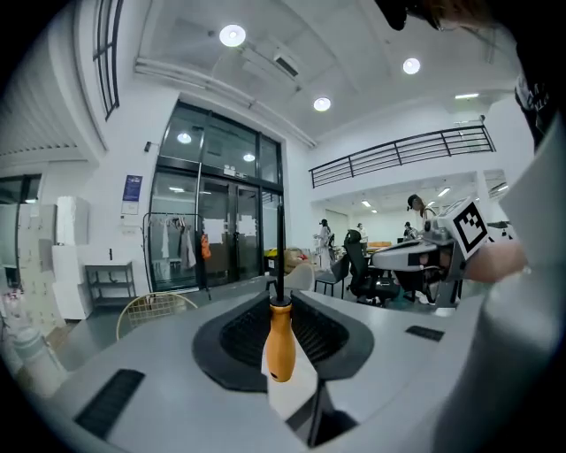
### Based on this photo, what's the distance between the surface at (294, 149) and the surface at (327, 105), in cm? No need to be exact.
Estimated: 185 cm.

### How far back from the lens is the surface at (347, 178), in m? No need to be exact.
I'd estimate 3.92 m.

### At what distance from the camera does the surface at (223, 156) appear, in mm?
Its depth is about 3018 mm.

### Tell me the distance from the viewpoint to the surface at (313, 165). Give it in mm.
That's 4894 mm.

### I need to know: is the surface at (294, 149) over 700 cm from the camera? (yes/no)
No

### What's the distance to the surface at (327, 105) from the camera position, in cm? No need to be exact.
Close to 298 cm.

